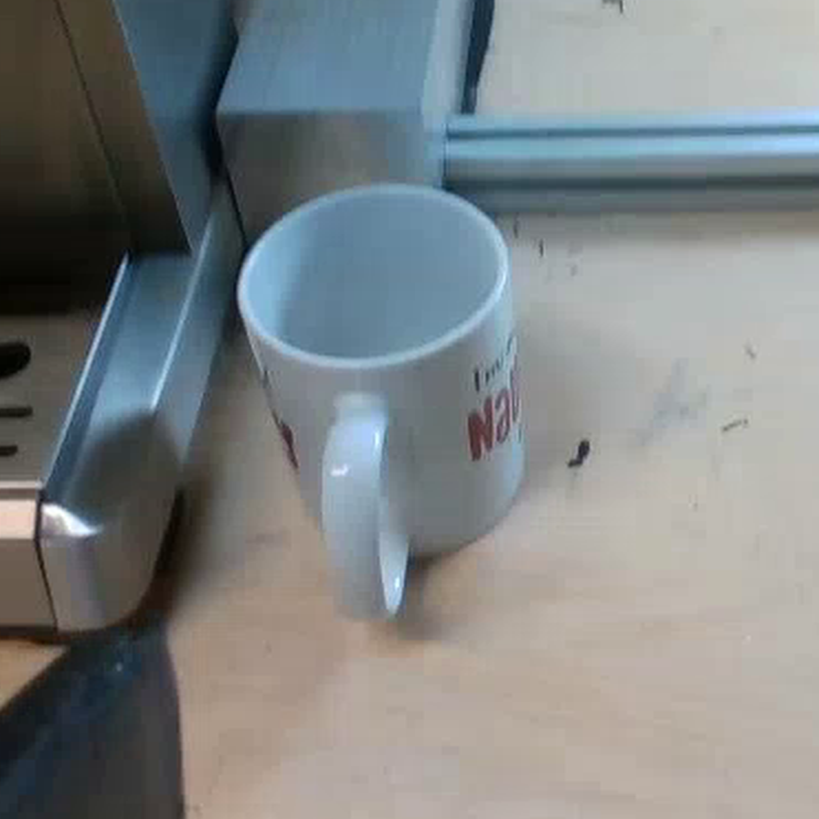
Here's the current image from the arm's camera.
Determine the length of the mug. About 11.9 centimetres
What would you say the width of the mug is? About 7.7 centimetres
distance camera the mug About 39.4 centimetres
